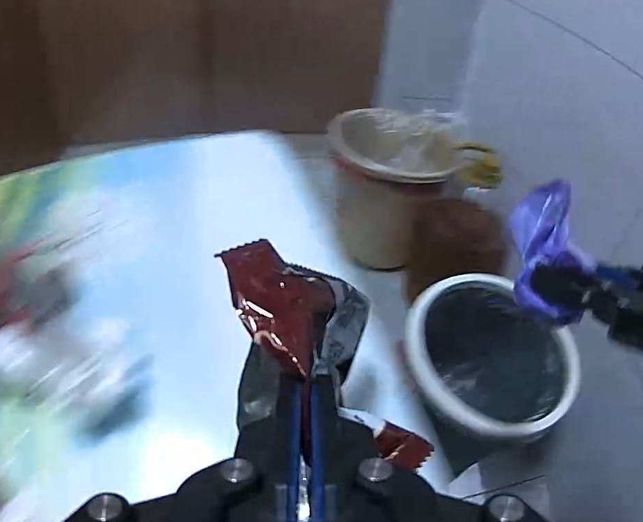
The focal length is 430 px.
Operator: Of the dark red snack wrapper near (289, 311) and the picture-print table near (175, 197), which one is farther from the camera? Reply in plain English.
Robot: The farther one is the picture-print table.
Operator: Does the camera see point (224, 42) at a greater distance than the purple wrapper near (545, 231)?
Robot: yes
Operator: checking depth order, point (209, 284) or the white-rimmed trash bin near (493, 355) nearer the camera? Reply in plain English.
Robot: Point (209, 284), it seems.
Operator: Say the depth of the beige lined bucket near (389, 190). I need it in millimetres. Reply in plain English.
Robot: Roughly 761 millimetres from the viewpoint.
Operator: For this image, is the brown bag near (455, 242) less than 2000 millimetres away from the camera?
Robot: yes
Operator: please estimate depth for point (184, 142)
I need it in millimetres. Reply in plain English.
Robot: 400 millimetres or so.
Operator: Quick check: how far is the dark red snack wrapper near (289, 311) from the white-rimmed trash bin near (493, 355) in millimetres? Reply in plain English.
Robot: About 607 millimetres apart.
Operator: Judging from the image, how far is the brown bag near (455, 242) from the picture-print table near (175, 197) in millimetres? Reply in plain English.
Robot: roughly 515 millimetres
